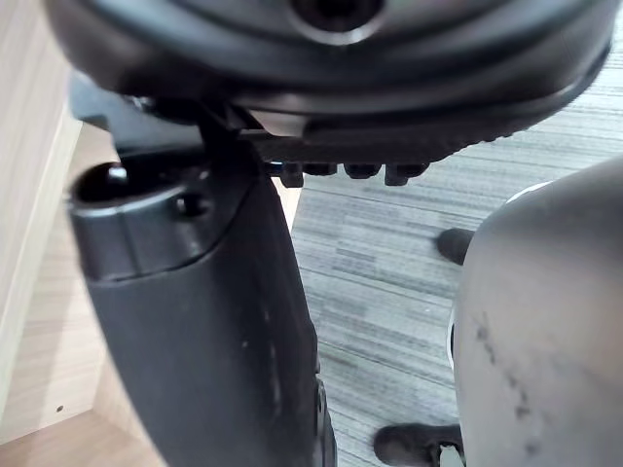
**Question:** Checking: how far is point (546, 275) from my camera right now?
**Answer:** The camera is 110mm from point (546, 275).

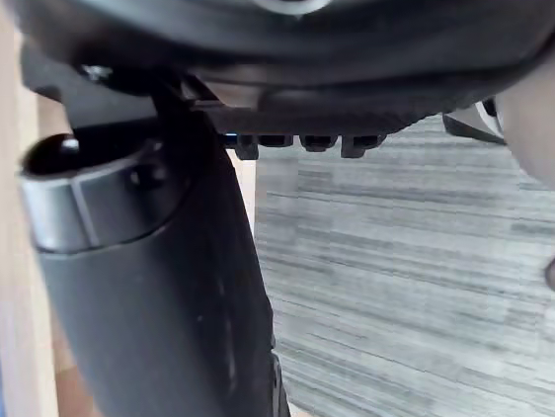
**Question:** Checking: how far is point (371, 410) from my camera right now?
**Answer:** The camera is 639mm from point (371, 410).

